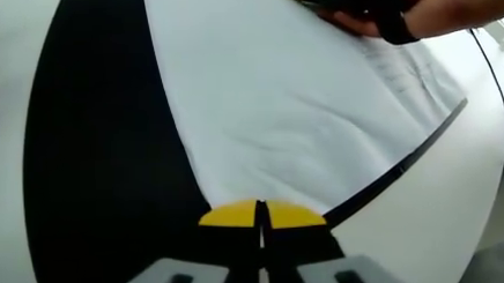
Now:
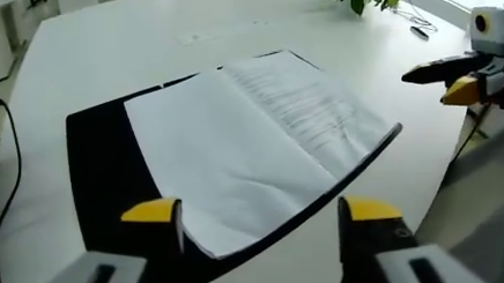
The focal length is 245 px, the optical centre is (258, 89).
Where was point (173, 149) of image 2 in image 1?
[204, 46]
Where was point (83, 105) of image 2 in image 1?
out of view
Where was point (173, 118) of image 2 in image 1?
[210, 11]
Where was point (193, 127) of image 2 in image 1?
[238, 25]
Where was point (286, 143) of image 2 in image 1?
[363, 74]
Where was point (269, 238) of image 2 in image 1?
[345, 208]
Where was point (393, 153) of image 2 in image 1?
[465, 124]
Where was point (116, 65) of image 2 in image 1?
out of view
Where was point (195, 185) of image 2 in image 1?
[234, 101]
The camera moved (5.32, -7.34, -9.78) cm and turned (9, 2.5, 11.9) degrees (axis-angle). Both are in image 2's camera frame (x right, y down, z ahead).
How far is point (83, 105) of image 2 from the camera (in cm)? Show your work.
Same point in image 1: out of view, so can't triangulate
Estimated depth ≈ 34.6 cm
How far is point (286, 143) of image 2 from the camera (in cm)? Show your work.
Same point in image 1: (363, 74)
Lens distortion: too large to triangulate
Estimated depth ≈ 32.4 cm
